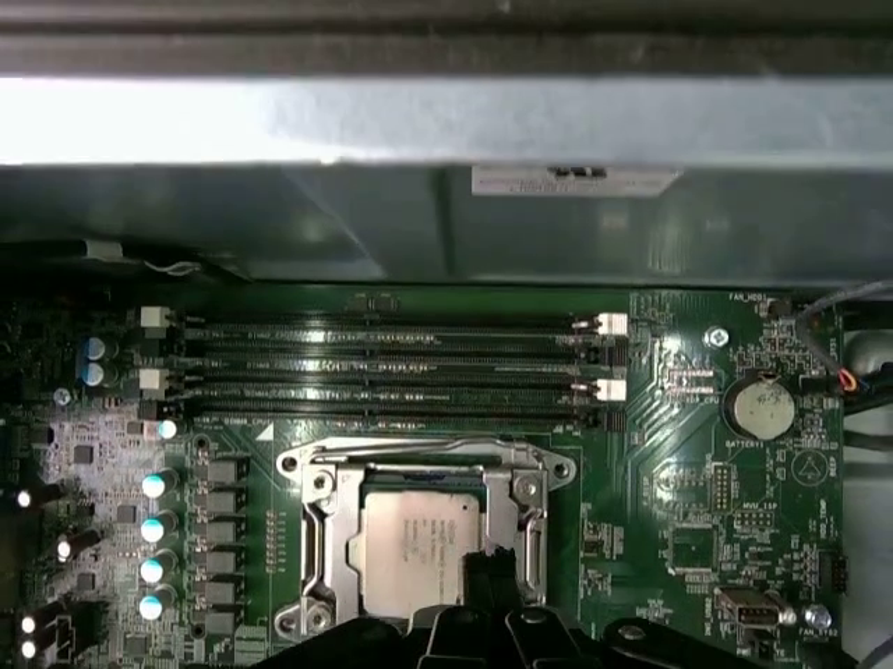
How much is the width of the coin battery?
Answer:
0.022 m
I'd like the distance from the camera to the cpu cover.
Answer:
0.187 m
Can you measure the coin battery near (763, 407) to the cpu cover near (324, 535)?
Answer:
0.153 m
